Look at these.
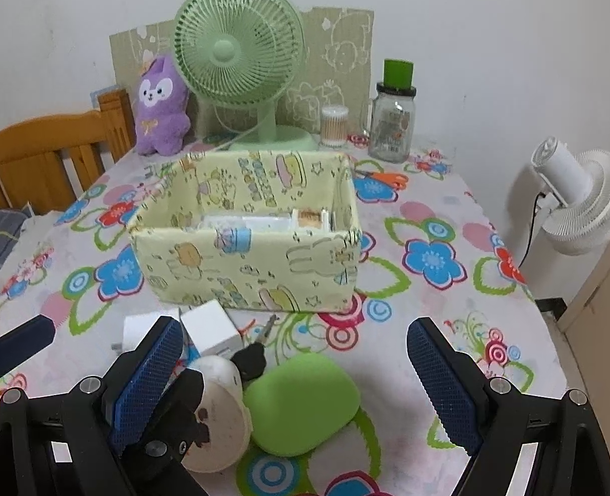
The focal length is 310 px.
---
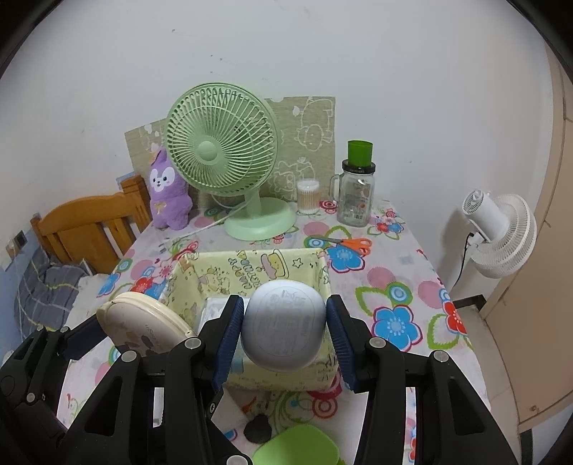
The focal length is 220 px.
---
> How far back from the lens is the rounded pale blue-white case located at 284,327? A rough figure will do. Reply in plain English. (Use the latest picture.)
Its depth is about 11cm.
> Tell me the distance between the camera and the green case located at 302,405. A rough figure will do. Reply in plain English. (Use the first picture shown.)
Somewhere near 21cm.
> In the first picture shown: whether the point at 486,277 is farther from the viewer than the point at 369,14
No
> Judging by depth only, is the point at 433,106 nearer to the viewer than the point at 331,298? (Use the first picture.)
No
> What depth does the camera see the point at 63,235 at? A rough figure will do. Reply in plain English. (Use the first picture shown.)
Looks like 38cm.
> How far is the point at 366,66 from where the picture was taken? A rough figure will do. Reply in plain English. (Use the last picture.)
The depth is 38cm.
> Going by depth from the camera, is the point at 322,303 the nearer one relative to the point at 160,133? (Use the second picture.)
Yes
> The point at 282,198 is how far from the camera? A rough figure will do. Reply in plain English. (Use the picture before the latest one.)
About 37cm.
